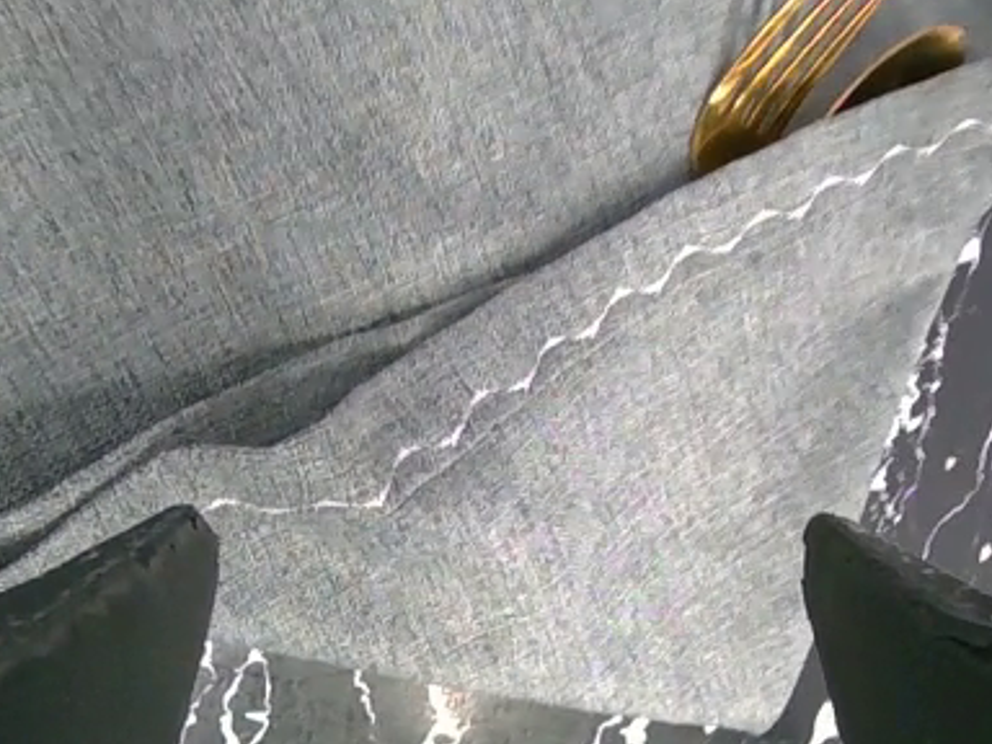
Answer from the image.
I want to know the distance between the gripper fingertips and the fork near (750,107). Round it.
about 16 centimeters
